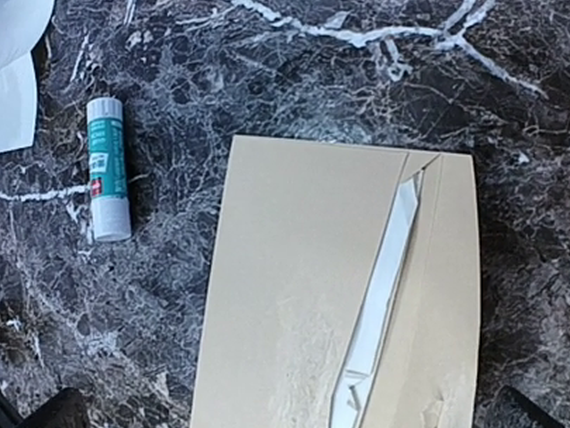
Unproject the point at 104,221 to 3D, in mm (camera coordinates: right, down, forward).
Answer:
(-106, 6, 272)

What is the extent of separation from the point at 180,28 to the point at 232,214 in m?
0.125

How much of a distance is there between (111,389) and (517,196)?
26.7cm

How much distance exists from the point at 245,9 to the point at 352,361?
0.190 meters

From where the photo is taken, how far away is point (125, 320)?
288mm

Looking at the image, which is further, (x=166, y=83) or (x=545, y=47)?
(x=166, y=83)

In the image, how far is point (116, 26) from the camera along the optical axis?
1.040ft

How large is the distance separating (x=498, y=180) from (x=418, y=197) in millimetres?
33

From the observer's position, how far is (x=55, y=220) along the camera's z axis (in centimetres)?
34.1

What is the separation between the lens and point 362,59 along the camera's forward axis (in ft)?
0.686

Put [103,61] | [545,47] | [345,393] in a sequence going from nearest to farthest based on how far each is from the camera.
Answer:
[545,47] < [345,393] < [103,61]

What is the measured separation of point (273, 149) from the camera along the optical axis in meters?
0.230

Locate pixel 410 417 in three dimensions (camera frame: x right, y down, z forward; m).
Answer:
(0.051, 0.085, 0.184)

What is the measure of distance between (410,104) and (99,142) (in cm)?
18.7

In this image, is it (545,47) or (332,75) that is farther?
(332,75)

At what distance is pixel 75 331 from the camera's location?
0.319 metres

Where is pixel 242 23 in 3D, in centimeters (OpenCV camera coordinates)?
(-2.3, -10.4, 25.0)

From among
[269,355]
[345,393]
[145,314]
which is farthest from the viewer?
[145,314]

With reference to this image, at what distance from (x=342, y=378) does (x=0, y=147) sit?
39.2 centimetres

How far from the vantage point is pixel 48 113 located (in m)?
0.362

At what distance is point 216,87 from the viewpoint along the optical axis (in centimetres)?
25.7

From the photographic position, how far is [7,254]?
1.273 ft

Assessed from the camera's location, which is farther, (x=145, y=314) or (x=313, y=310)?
(x=145, y=314)
